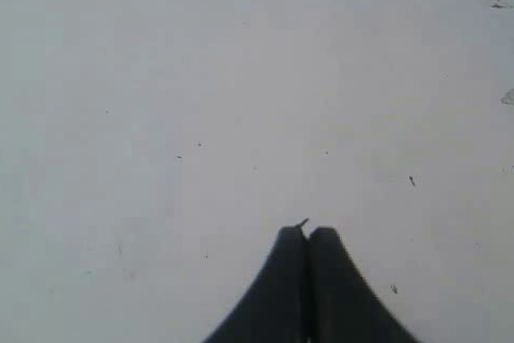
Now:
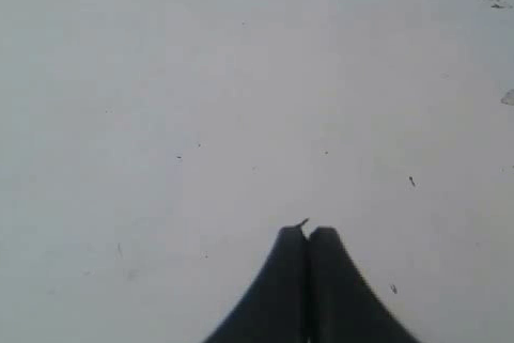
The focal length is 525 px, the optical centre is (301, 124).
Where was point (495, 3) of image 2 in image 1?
[495, 3]
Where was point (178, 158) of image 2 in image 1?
[178, 158]
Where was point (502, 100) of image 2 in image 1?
[502, 101]
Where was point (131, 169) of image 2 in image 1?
[131, 169]
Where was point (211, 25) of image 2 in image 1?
[211, 25]
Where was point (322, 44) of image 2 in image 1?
[322, 44]
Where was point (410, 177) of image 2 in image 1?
[410, 177]
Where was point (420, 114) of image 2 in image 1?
[420, 114]
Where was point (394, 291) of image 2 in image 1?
[395, 291]
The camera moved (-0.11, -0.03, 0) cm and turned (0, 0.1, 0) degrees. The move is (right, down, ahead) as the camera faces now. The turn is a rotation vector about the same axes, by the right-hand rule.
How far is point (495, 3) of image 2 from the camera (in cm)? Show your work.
Match in image 1: (495, 3)
Lens distortion: small
With the camera's turn undone = (495, 3) rotated by (0, -0.1, 0) degrees = (494, 3)
Disparity in x = 494 - 495 = -1 px, too small to triangulate
Depth ≈ 49.1 cm
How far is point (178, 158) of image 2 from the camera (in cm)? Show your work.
Match in image 1: (178, 158)
Lens distortion: small
With the camera's turn undone = (178, 158) rotated by (0, -0.1, 0) degrees = (177, 158)
Disparity in x = 177 - 178 = -1 px, too small to triangulate
Depth ≈ 30.9 cm
